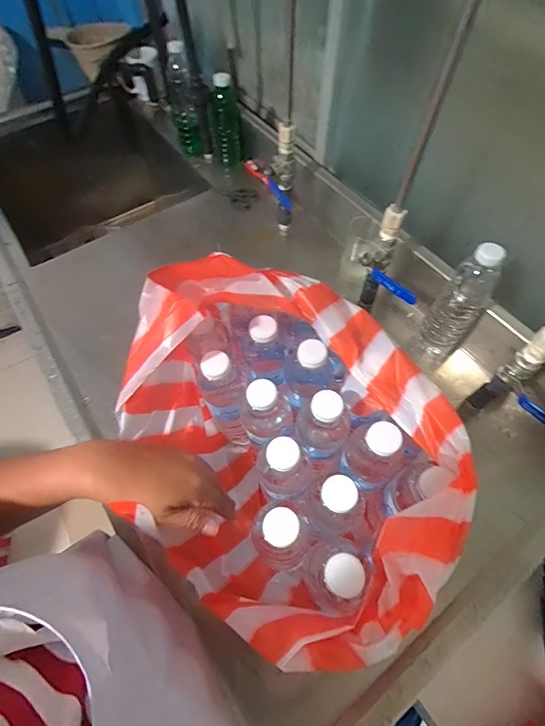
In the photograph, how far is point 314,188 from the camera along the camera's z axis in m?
0.733

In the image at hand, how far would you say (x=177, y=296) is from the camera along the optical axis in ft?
1.121

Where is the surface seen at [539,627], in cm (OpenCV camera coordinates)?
(32.9, 32.7, 45.5)

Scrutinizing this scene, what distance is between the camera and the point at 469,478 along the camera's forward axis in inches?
12.37

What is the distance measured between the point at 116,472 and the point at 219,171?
802 mm

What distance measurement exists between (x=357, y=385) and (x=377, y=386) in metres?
0.042

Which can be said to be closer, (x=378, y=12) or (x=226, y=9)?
(x=378, y=12)

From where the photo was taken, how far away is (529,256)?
0.590m

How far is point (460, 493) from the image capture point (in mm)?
297

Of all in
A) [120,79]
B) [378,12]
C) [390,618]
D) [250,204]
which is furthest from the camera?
[120,79]

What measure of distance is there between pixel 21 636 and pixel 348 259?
653mm

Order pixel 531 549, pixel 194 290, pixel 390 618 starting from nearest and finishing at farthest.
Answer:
pixel 390 618, pixel 194 290, pixel 531 549

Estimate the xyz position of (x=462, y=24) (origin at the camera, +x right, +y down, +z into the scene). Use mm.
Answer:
(171, -306, 332)

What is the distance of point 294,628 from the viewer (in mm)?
294

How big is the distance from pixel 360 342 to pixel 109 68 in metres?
1.112

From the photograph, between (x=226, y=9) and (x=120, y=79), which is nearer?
(x=226, y=9)

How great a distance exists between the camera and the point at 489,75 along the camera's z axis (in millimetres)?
514

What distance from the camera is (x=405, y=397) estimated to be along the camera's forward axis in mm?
356

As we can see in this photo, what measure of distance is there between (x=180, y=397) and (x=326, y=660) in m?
0.282

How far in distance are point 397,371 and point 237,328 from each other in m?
0.230

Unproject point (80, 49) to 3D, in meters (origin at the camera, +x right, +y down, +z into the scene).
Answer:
(-0.544, -0.890, 1.045)

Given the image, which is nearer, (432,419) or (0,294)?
(432,419)

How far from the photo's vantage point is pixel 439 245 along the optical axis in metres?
0.652
